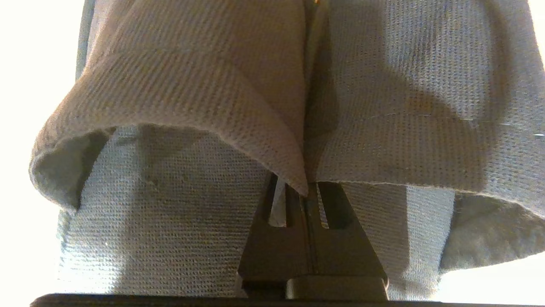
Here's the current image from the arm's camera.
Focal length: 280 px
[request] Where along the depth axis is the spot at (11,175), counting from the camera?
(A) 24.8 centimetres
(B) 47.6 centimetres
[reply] (A)
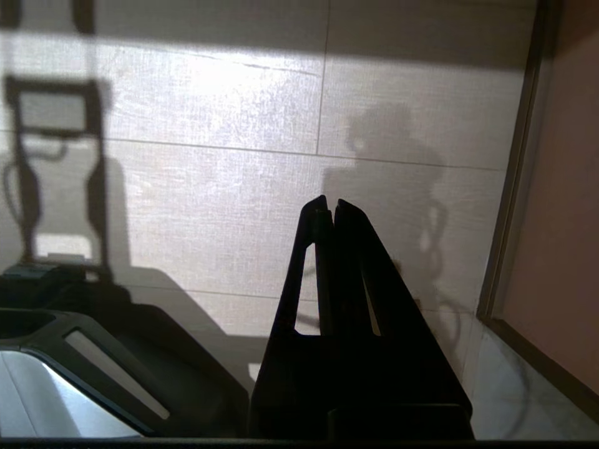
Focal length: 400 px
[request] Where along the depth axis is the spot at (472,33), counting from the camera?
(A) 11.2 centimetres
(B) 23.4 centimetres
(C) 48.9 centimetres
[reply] (C)
